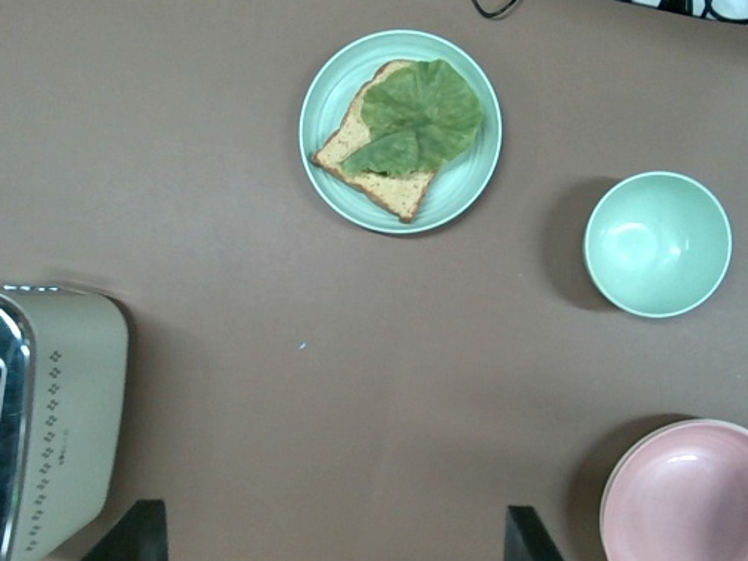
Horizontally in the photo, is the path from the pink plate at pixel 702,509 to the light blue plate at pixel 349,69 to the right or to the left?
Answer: Left.
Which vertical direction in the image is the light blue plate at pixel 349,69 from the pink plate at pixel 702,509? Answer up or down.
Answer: Up.
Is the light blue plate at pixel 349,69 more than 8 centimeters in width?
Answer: Yes.
